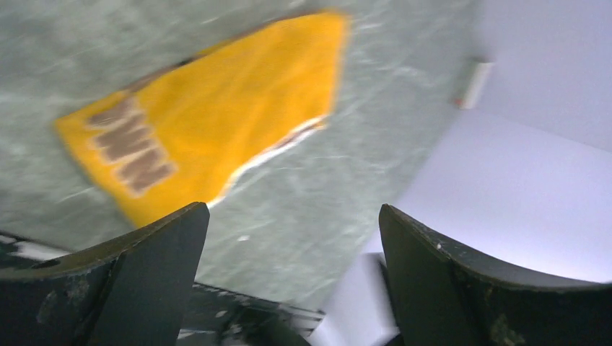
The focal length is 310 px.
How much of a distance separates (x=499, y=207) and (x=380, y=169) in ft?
1.18

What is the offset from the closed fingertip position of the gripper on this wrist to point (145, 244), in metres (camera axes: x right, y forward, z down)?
(-0.042, -0.055, 0.004)

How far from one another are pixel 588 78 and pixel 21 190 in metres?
0.87

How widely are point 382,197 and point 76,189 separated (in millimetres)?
599

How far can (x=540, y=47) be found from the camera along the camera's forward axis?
2.033 feet

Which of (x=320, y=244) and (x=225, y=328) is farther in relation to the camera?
(x=320, y=244)

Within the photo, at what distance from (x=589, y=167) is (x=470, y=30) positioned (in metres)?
0.45

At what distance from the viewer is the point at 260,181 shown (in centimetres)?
37.0

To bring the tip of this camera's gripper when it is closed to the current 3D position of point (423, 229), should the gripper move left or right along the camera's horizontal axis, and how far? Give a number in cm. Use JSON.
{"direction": "right", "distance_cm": 4.8}

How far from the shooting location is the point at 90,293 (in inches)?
2.74

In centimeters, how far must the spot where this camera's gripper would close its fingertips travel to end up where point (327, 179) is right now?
33.7

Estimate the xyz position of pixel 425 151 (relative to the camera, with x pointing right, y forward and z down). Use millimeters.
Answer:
(303, 782, -60)

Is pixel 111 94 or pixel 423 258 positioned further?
pixel 111 94

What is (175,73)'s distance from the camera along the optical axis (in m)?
0.22

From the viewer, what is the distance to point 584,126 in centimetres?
69.8

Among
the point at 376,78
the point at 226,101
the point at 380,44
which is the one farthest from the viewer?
the point at 376,78

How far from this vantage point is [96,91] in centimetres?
20.4

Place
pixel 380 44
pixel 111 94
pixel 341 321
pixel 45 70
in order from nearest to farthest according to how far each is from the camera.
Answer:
1. pixel 45 70
2. pixel 111 94
3. pixel 380 44
4. pixel 341 321

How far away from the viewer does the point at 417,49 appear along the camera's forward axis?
49.9 centimetres

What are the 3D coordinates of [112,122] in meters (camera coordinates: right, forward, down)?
(-0.128, 0.205, -0.035)

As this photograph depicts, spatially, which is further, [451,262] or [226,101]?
[226,101]

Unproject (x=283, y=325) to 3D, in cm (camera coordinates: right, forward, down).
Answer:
(-3.6, 53.3, 25.9)

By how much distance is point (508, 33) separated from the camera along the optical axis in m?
0.64

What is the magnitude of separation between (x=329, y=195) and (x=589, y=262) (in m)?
0.60

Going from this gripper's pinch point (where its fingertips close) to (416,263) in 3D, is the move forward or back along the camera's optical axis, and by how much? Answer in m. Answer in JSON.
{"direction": "back", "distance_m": 0.047}

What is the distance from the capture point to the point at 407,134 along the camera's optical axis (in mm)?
642

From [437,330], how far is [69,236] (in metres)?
0.26
